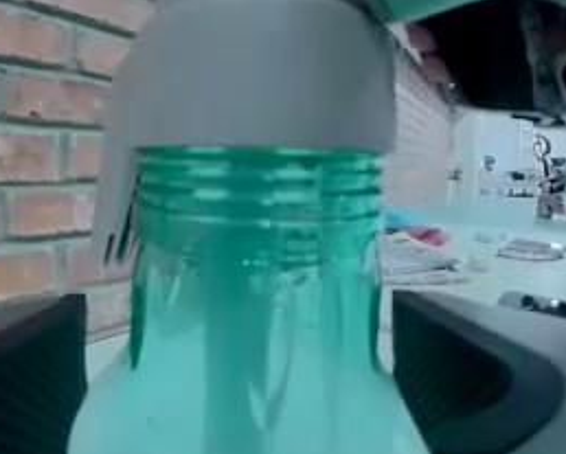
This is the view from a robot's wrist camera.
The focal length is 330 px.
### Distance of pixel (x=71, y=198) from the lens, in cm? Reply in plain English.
About 30.6 centimeters.

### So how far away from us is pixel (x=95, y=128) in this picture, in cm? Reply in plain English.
About 31.1 centimeters from the camera.

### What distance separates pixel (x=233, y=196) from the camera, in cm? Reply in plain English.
Roughly 7.6 centimeters from the viewpoint.

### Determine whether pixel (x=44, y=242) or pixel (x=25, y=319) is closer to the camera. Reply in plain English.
Pixel (x=25, y=319), I think.

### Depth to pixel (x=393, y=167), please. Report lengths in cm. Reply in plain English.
Close to 124.1 centimeters.

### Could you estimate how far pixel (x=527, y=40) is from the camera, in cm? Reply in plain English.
It's roughly 13.3 centimeters from the lens.

